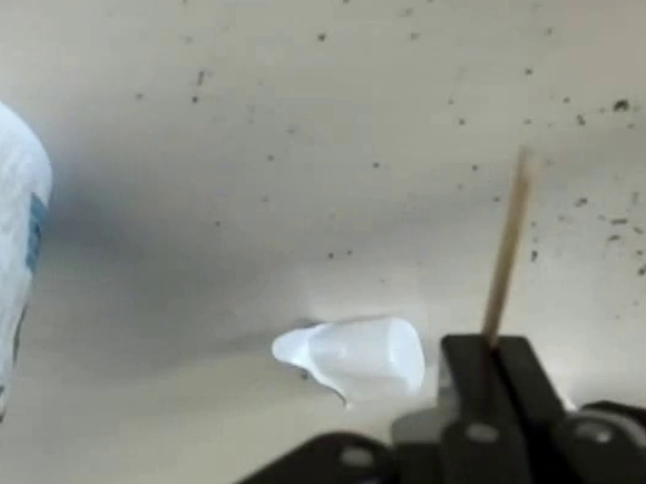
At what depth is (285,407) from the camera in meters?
0.35

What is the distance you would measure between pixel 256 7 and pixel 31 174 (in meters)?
0.08

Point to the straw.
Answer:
(509, 241)

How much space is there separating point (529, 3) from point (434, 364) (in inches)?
5.72

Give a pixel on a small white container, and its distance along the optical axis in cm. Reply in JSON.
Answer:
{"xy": [363, 356], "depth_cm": 28.6}

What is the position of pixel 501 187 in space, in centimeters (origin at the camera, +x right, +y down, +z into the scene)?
(4.9, -1.4, 24.5)

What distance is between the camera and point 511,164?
23.8 cm

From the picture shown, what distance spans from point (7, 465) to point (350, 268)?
8.80 inches

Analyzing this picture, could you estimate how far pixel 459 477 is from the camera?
11.4 cm

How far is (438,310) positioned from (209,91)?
10.9 cm

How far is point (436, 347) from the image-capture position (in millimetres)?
305

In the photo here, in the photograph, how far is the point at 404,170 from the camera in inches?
9.53

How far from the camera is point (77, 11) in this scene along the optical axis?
0.688ft

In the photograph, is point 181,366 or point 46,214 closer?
point 46,214

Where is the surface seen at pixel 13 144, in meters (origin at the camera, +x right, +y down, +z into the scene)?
(-0.079, -0.025, 0.231)

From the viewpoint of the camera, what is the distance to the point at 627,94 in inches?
8.60

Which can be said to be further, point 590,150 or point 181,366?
point 181,366

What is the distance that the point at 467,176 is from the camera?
24.2 centimetres

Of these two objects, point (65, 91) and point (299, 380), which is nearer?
point (65, 91)
